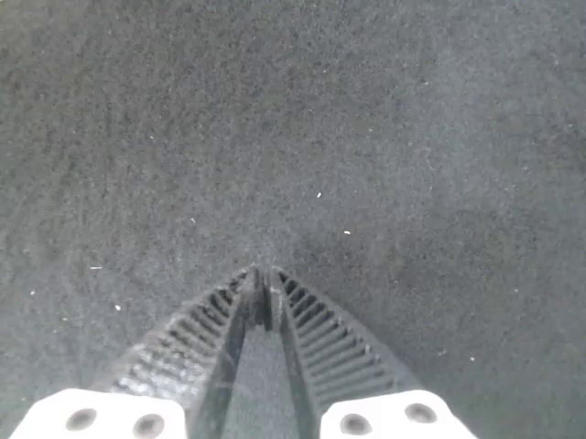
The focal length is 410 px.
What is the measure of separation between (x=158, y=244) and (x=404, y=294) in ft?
0.297

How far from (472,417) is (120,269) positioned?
0.135 m

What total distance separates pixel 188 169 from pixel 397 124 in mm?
79

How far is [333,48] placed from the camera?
0.156 meters

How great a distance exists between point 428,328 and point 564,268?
0.053 m

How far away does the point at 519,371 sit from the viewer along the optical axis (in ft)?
0.482

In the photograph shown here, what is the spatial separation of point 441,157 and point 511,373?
0.080 metres

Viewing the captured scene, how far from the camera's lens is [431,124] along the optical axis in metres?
0.154

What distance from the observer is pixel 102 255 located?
0.495 ft

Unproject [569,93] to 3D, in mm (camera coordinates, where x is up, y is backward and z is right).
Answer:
(44, -154, 104)

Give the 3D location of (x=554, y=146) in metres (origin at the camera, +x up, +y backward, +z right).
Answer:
(0.024, -0.153, 0.097)

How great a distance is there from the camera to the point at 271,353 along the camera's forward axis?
0.146 m

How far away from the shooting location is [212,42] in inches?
6.16

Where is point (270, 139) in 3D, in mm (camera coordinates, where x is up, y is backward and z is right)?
(27, -154, -6)

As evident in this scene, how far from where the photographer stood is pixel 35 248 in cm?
15.2

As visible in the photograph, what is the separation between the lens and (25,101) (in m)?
0.158

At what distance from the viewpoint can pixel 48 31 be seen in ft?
0.522

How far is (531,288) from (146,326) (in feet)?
0.452
